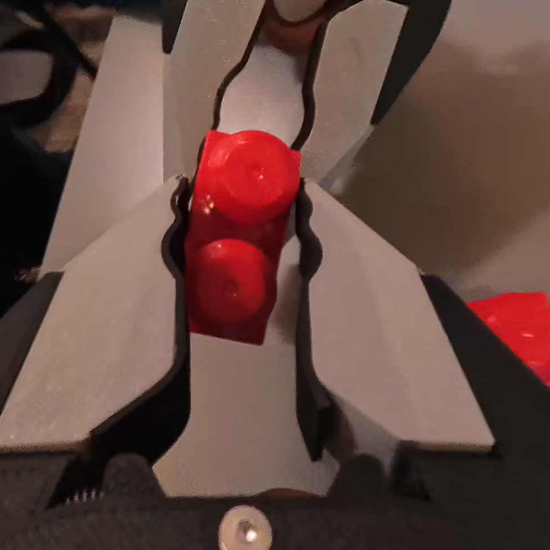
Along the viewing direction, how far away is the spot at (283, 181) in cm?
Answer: 11.9
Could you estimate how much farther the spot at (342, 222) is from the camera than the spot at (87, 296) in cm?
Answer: 2.5
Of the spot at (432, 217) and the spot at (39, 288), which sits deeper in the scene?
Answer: spot at (432, 217)
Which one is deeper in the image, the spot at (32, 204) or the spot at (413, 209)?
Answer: spot at (32, 204)
